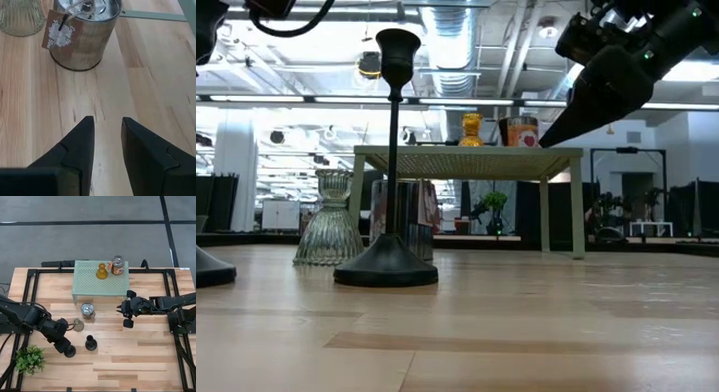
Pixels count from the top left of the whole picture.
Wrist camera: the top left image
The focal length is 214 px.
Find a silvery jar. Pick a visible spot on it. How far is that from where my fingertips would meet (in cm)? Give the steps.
Where the fingertips would meet: pixel (109, 125), depth ≈ 10.9 cm
Silvery jar: pixel (82, 23), depth ≈ 21.4 cm
Forward = object depth − fingertip depth = 21.4 − 10.9 = 10.5 cm
Right of the fingertips ≈ -1.7 cm
Down from the fingertips ≈ -8.5 cm
Total distance = √(forward² + right² + down²) = √(10.5² + (-1.7)² + (-8.5)²) = 13.6 cm
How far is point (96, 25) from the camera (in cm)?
21.9
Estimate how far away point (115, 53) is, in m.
0.318
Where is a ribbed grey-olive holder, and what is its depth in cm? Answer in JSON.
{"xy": [20, 6], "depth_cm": 27.9}
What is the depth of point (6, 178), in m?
0.035
